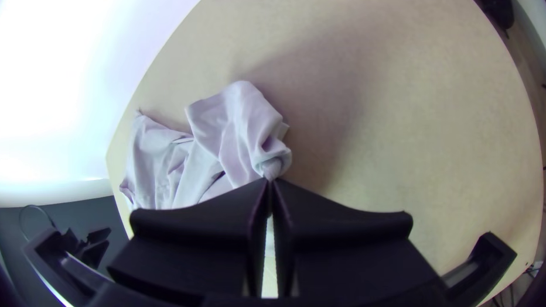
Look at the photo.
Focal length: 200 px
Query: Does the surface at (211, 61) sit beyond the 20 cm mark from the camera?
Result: yes
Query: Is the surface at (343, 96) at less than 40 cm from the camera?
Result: yes
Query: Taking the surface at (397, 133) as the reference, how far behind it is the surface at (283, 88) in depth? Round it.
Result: about 6 cm
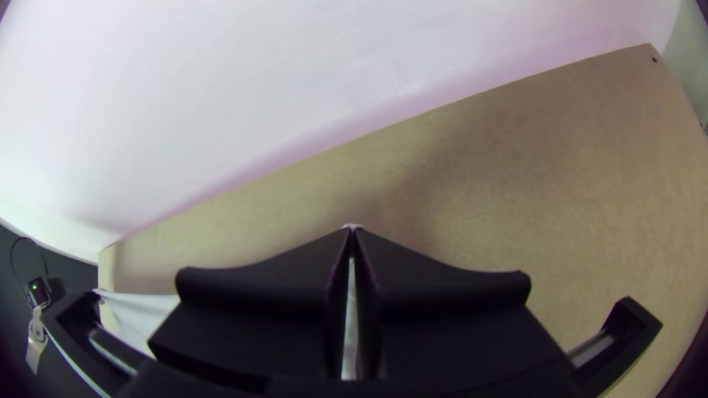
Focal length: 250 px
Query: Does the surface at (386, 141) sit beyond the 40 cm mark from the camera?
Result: no
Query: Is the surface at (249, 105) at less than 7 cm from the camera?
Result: no
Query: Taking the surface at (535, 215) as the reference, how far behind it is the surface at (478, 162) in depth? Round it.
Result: about 2 cm
